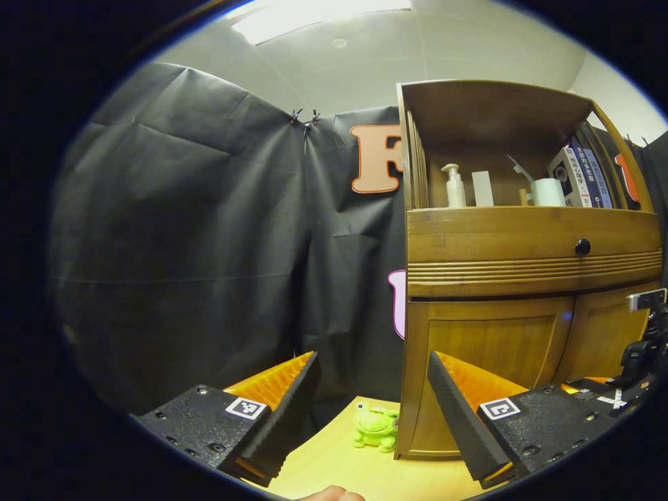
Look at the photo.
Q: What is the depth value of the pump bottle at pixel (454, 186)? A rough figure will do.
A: The pump bottle at pixel (454, 186) is at a depth of 49 cm.
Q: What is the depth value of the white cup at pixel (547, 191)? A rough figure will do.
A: The white cup at pixel (547, 191) is at a depth of 29 cm.
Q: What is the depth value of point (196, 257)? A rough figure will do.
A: Point (196, 257) is at a depth of 44 cm.
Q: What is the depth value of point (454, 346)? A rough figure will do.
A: Point (454, 346) is at a depth of 28 cm.
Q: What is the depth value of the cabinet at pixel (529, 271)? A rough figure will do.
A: The cabinet at pixel (529, 271) is at a depth of 21 cm.
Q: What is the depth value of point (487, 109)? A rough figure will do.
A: Point (487, 109) is at a depth of 38 cm.
